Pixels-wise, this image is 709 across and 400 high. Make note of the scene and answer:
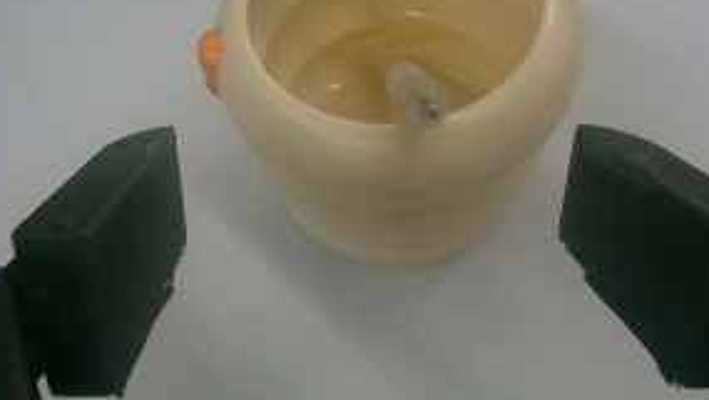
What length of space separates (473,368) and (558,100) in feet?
0.351

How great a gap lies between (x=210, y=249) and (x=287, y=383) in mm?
61

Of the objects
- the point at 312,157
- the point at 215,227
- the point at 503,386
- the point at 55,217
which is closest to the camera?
the point at 55,217

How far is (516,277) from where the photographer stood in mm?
209

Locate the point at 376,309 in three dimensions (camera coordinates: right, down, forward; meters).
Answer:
(0.008, 0.041, 0.209)

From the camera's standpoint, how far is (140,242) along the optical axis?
82 millimetres

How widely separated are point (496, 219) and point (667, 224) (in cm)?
11.9

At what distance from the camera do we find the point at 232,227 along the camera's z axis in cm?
22.3

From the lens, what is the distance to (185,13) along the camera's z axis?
262 mm

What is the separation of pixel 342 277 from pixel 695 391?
0.128 m

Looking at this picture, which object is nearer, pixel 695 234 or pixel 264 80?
pixel 695 234

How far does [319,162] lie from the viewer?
5.22 inches

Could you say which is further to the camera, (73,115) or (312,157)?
(73,115)

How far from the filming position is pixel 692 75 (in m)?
0.234

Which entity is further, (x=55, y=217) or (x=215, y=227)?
(x=215, y=227)

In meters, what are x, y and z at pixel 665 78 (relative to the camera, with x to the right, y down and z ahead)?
(0.134, -0.053, 0.234)

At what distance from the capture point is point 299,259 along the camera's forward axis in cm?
21.7

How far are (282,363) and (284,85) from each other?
0.104 m

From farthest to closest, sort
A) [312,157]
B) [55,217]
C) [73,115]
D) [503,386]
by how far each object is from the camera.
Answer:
[73,115]
[503,386]
[312,157]
[55,217]

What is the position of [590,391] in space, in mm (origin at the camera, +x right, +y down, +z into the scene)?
(82, 67, 195)

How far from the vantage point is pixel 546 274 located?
0.209 meters

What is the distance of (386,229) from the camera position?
0.162m
